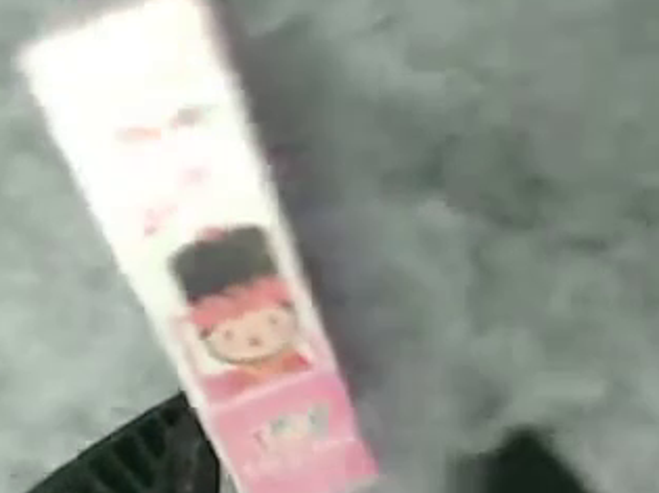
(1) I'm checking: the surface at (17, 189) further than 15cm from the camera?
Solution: No.
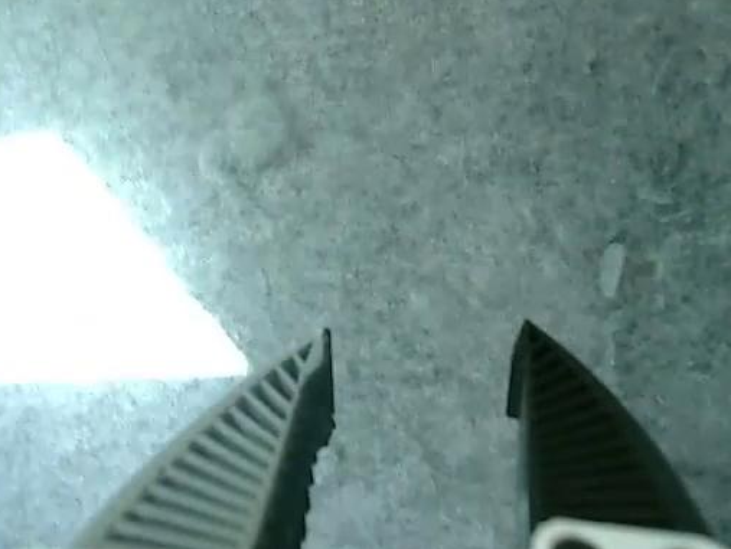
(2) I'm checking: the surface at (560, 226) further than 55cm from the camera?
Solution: No.
